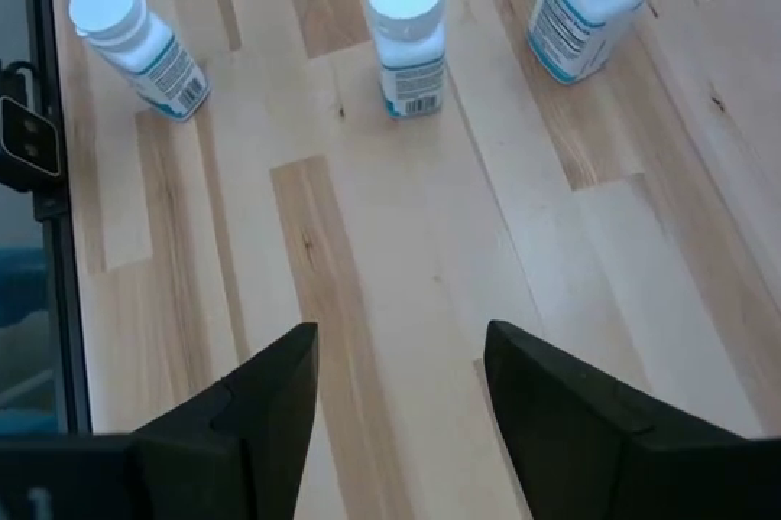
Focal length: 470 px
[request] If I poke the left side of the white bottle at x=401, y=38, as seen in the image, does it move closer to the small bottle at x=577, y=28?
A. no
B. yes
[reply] B. yes
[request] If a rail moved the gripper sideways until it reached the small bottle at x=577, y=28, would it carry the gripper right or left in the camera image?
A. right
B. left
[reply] A. right
